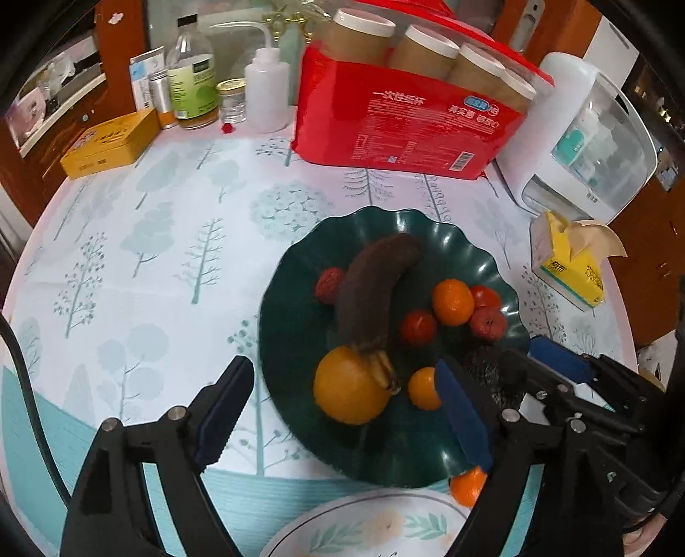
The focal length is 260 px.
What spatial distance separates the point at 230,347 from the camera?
0.19 metres

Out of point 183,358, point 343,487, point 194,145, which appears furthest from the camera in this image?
point 194,145

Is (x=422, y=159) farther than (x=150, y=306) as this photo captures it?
Yes

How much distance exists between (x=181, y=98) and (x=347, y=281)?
0.37 meters

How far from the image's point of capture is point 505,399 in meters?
0.15

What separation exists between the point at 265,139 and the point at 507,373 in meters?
0.38

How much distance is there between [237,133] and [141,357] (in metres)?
0.32

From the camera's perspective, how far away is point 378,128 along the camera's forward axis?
24.4 centimetres

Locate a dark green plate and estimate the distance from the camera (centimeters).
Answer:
(290, 309), 19.6 centimeters

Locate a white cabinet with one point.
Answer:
(587, 146)

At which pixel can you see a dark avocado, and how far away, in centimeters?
[484,364], 16.1 centimeters

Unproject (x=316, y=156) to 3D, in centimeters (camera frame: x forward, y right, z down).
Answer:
(28.4, -2.9, -15.9)

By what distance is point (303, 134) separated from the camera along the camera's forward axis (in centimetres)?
26.1

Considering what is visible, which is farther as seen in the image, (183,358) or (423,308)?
(423,308)

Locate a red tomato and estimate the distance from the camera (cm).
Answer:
(418, 327), 19.2 cm

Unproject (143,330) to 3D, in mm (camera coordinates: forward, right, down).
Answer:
(180, -171, 35)

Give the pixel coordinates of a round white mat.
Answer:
[373,531]

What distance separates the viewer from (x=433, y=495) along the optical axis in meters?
0.16

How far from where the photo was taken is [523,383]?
0.12 m

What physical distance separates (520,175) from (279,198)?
35.1cm

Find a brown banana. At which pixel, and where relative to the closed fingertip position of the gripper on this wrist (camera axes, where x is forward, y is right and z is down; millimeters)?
(373, 287), offset (29, 20, -36)

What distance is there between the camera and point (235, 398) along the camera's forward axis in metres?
0.09

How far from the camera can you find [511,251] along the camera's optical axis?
291 millimetres
